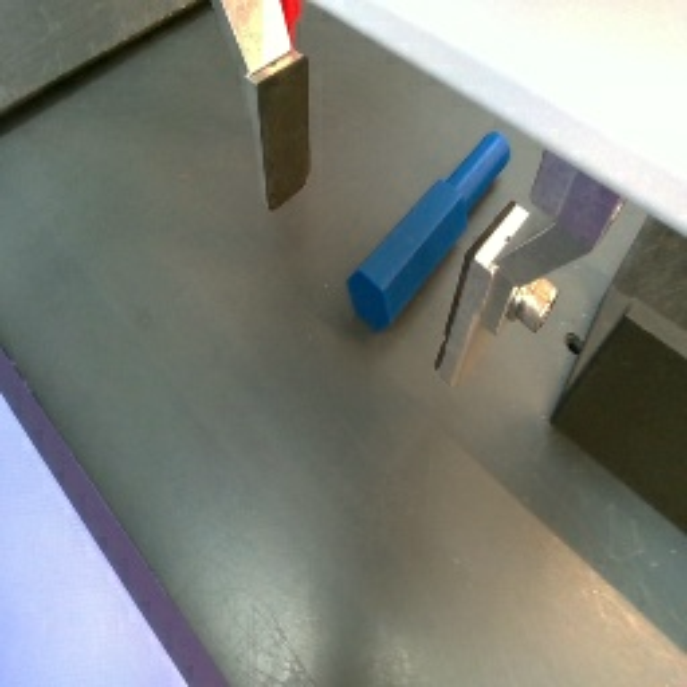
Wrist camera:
| the surface at [191, 261] depth (from camera) (cm) | 18 |
| the surface at [352, 68] observed depth (cm) | 25 |
| the surface at [677, 403] depth from viewpoint (cm) | 12 |
